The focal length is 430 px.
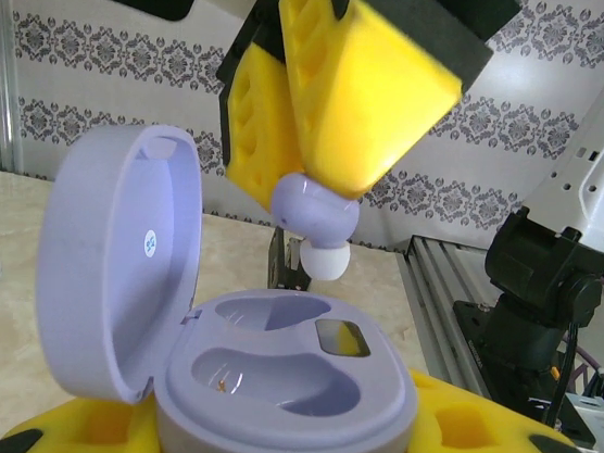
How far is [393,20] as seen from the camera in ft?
0.315

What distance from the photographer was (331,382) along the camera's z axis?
0.214 ft

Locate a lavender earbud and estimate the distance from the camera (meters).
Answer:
(314, 212), 0.096 meters

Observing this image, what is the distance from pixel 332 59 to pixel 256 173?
0.124ft

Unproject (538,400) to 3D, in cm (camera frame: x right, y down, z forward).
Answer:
(20.5, 15.1, 37.7)

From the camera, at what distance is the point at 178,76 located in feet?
2.205

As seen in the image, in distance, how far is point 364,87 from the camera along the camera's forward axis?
92 millimetres

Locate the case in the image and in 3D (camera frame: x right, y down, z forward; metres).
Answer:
(287, 397), at (-0.002, 0.026, 0.066)

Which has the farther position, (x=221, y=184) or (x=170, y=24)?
(x=221, y=184)

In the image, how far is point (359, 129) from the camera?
9.4cm

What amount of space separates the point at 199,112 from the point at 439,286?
45.3 cm

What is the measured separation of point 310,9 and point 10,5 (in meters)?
0.774

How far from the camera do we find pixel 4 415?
0.892 ft

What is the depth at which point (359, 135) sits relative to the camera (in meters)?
0.094

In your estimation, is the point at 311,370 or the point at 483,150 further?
the point at 483,150

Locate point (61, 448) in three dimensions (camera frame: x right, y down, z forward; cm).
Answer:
(-3.4, 3.2, 5.8)

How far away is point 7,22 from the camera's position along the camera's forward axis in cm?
65.6

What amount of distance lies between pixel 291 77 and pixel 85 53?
70.4 cm

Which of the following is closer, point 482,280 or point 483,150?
point 482,280
